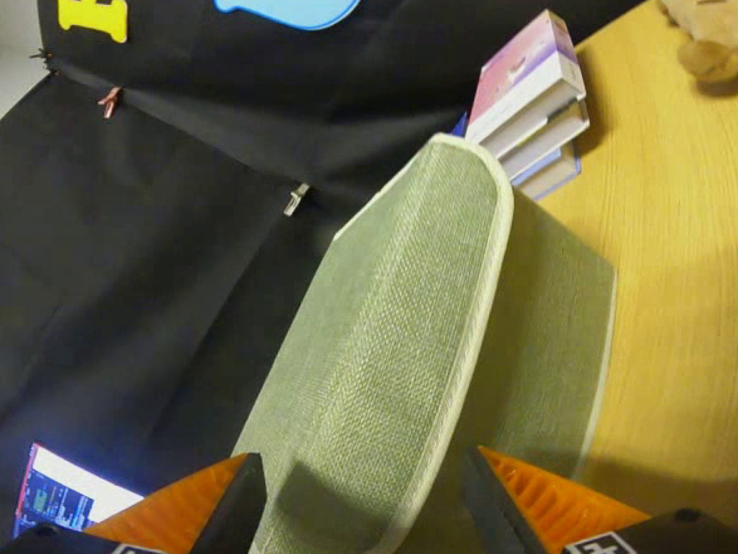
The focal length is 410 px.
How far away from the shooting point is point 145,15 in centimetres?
67.2

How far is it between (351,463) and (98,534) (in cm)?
9.9

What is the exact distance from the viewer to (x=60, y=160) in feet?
2.975

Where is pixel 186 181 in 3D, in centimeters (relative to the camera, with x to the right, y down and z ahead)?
(-48.8, -29.7, 100.8)

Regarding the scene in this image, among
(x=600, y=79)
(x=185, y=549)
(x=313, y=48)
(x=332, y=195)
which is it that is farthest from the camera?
(x=332, y=195)

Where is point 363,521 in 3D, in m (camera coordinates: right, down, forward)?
(-0.002, 0.109, 0.135)

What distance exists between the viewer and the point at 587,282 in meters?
0.257

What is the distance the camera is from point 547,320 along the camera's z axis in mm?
229

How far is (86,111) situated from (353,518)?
1.375m

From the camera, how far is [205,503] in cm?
9.7

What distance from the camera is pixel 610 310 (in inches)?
10.52

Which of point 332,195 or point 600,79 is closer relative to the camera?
point 600,79

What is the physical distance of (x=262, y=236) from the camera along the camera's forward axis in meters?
1.042

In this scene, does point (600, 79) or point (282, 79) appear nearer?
point (600, 79)

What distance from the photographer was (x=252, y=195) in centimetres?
105.5

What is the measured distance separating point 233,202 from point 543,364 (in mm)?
980

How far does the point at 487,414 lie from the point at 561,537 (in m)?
0.119

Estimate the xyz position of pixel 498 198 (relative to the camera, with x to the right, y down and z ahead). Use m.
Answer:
(0.068, -0.047, 0.205)

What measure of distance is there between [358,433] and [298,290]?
0.909m

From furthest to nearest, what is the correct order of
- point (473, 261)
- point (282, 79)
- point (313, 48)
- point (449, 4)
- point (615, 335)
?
point (282, 79) > point (313, 48) > point (449, 4) > point (615, 335) > point (473, 261)

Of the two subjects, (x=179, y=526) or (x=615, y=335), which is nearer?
(x=179, y=526)

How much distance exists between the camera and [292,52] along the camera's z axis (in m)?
0.742

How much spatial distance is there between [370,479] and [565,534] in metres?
0.085
